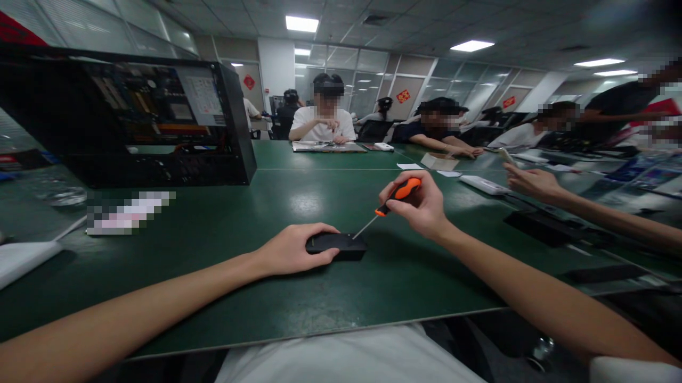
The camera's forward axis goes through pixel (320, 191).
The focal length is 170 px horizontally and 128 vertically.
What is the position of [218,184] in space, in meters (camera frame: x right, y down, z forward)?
(-0.316, -0.030, 0.517)

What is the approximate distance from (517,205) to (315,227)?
0.665m

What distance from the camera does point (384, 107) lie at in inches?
89.64

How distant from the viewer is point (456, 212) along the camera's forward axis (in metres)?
0.487

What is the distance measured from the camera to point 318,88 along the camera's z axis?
1.017 metres

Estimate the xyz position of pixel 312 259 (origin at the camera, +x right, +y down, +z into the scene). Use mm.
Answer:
(-11, 128, 238)

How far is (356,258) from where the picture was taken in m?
0.294

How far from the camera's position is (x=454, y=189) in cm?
61.3

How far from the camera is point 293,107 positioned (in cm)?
224.0

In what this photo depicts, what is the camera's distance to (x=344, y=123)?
127.8 cm

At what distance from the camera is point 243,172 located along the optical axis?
49.9 centimetres

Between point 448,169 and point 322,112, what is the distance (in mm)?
835

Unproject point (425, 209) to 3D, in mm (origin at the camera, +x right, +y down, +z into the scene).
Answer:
(134, 31, 213)

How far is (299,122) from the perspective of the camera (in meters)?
1.114

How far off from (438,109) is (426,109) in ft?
0.265

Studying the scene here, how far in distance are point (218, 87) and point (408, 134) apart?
1.420 m
